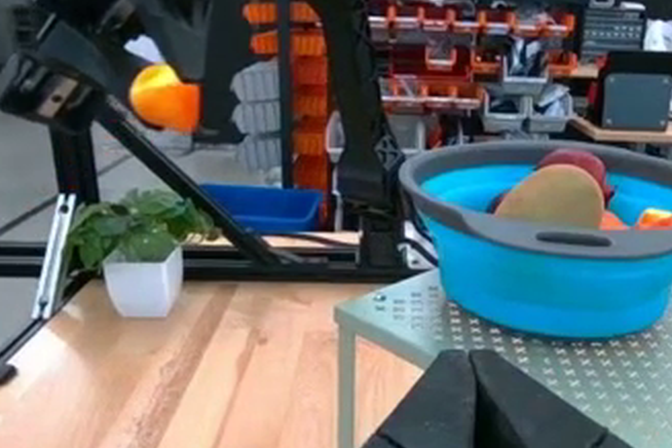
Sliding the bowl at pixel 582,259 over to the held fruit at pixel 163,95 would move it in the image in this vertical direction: up.
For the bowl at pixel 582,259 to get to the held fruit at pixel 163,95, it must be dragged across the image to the left.
